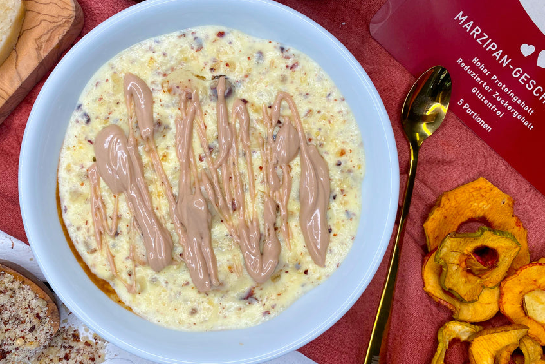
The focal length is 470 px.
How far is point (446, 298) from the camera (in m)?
0.263
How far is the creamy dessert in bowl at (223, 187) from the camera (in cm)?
22.9
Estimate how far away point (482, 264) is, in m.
0.254
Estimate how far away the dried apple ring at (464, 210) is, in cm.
26.4
